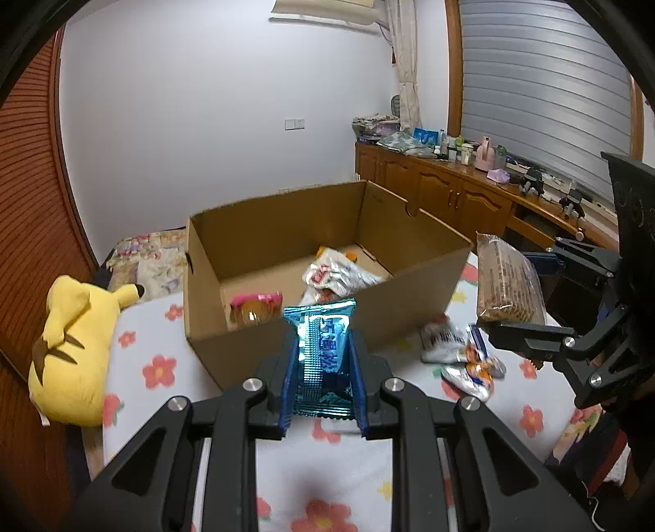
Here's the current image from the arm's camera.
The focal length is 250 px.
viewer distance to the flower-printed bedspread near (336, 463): 7in
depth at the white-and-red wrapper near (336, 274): 14in
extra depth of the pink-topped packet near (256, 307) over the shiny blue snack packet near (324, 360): 8in
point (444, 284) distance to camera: 11in
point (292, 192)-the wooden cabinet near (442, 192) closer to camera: point (292, 192)
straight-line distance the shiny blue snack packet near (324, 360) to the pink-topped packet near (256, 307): 8in
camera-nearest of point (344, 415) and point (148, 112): point (344, 415)
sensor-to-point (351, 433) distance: 8in
